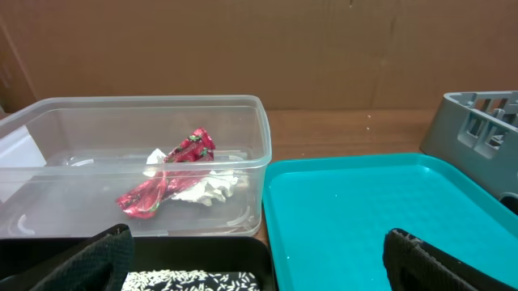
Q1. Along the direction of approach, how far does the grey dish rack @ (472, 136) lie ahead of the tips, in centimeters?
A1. 28.3

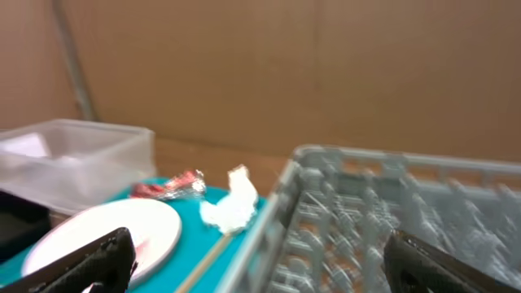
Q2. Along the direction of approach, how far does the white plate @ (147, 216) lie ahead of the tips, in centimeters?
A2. 26.4

